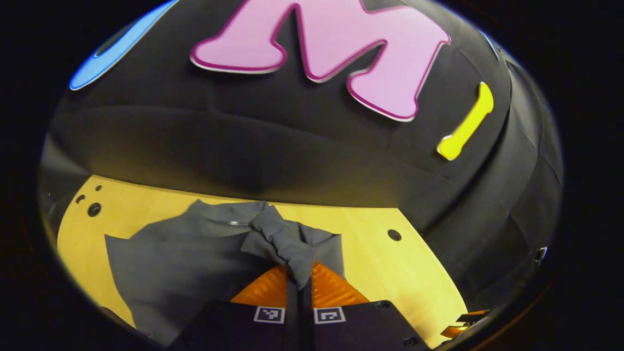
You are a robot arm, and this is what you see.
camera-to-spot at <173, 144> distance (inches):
8.7
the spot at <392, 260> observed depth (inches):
14.1
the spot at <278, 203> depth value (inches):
16.4
